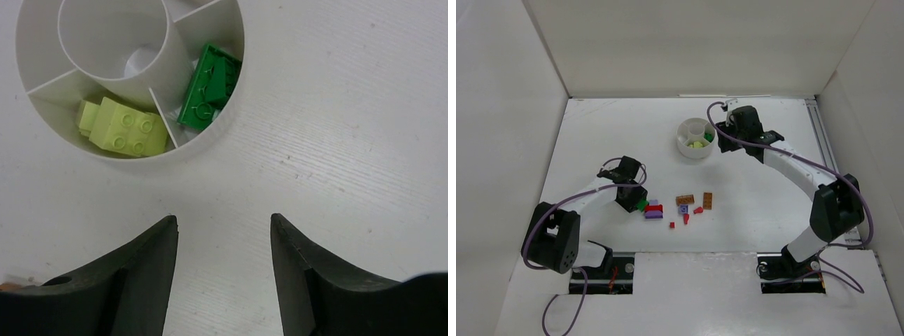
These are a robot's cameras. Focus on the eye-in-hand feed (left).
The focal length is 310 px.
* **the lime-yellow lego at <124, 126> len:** 6.3 cm
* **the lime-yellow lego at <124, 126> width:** 3.2 cm
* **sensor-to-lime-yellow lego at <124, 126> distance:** 20.2 cm
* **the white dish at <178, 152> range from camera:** 19.3 cm
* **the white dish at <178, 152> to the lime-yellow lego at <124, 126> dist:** 4.3 cm
